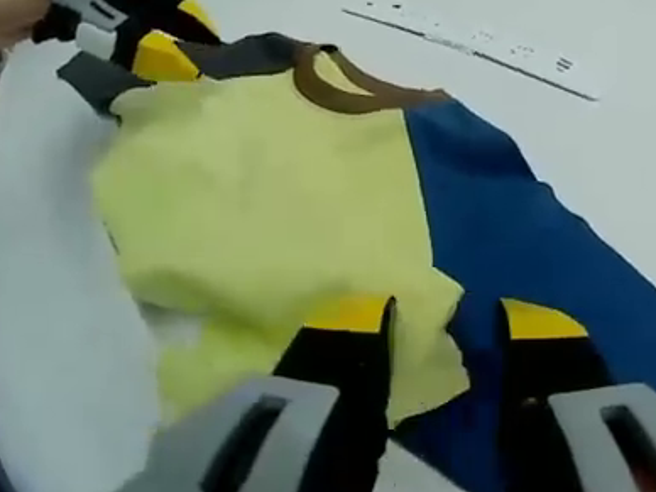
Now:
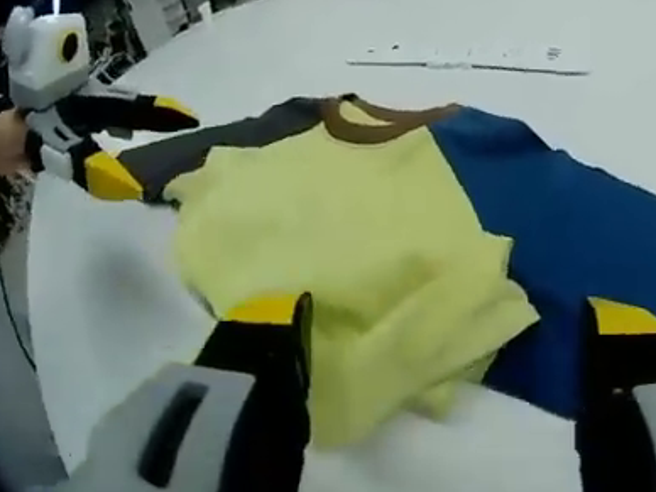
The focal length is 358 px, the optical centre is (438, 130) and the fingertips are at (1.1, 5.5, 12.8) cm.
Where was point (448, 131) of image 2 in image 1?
[425, 121]
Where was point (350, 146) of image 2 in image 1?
[314, 107]
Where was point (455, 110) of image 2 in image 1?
[440, 98]
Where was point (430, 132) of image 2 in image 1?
[404, 116]
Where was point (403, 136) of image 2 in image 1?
[374, 112]
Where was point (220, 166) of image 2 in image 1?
[171, 90]
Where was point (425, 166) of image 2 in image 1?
[388, 157]
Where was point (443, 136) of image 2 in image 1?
[417, 125]
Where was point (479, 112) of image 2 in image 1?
[465, 109]
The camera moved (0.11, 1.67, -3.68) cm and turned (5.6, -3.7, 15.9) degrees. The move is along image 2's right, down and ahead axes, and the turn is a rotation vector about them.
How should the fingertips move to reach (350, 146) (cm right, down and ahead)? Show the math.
Same point in image 1: (314, 107)
Lens distortion: small
Corrected for the turn = (314, 107) rotated by (-5.6, 3.7, -15.9) degrees = (342, 173)
Disparity in y = 173 - 146 = 27 px
Pixels from centre = 173 - 130 = 43 px
Depth = (focal length × move down - pixels from centre × move ahead) / disparity = (358 × 1.67 - 43 × (-3.68)) / 27 = (597.86 - (-158.24)) / 27 = 756.1 / 27 = 28.0 cm
Right of the camera = (x - centre x) × depth / focal length = (350 - 438) × 28.0 / 358 = -6.9 cm
Down from the camera = (y - centre y) × depth / focal length = (146 - 130) × 28.0 / 358 = 1.3 cm
From the fingertips = (right, down, depth) - fingertips = (-6.9, 1.3, 28.0) - (1.1, 5.5, 12.8) = (-8.0, -4.2, 15.2) cm
Is that point where the fingertips would close? no
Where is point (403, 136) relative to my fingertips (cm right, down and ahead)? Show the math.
Same point in image 1: (374, 112)
Lens distortion: small
Corrected for the turn = (374, 112) rotated by (-5.6, 3.7, -15.9) degrees = (400, 162)
Disparity in y = 162 - 136 = 26 px
Pixels from centre = 162 - 130 = 32 px
Depth = (focal length × move down - pixels from centre × move ahead) / disparity = (358 × 1.67 - 32 × (-3.68)) / 26 = (597.86 - (-117.76)) / 26 = 715.62 / 26 = 27.5 cm
Right of the camera = (x - centre x) × depth / focal length = (403 - 438) × 27.5 / 358 = -2.7 cm
Down from the camera = (y - centre y) × depth / focal length = (136 - 130) × 27.5 / 358 = 0.5 cm
From the fingertips = (right, down, depth) - fingertips = (-2.7, 0.5, 27.5) - (1.1, 5.5, 12.8) = (-3.8, -5.0, 14.7) cm
Is that point where the fingertips would close? no
